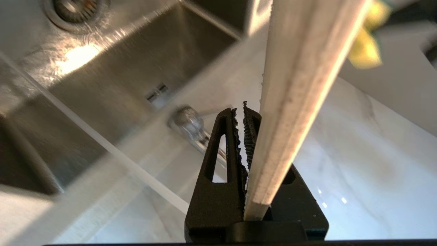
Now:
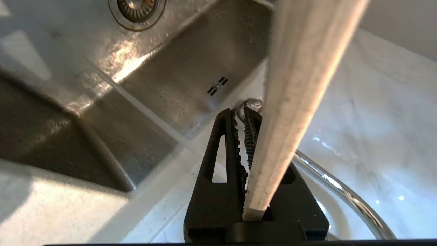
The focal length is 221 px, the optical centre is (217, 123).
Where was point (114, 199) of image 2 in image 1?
[33, 202]
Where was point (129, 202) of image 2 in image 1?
[54, 206]
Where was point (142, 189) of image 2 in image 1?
[71, 192]
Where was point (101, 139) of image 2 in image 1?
[28, 140]
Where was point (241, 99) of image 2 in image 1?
[179, 108]
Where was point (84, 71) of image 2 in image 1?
[11, 69]
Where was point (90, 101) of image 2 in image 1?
[17, 101]
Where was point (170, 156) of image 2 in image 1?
[103, 159]
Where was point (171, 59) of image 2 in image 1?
[112, 64]
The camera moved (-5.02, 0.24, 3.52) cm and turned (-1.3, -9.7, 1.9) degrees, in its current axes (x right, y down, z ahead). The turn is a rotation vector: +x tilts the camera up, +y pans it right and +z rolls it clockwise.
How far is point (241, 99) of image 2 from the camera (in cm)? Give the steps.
Same point in image 1: (179, 108)
Lens distortion: small
Without the rotation = (179, 108) rotated by (1.3, 9.7, -1.9) degrees = (216, 104)
Parallax in x = 216 - 241 = -25 px
Pixels from centre = 216 - 217 = -1 px
Depth = (focal length × move right - pixels from centre × move ahead) / parallax = (221 × (-5.02) - (-1) × 3.52) / (-25) = (-1109.42 - (-3.52)) / (-25) = -1105.9 / (-25) = 44.2 cm
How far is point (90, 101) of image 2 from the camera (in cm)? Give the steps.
Same point in image 1: (17, 101)
Lens distortion: small
Without the rotation = (17, 101) rotated by (1.3, 9.7, -1.9) degrees = (76, 104)
Parallax in x = 76 - 90 = -14 px
Pixels from centre = 76 - 217 = -141 px
Depth = (focal length × move right - pixels from centre × move ahead) / parallax = (221 × (-5.02) - (-141) × 3.52) / (-14) = (-1109.42 - (-496.32)) / (-14) = -613.1 / (-14) = 43.8 cm
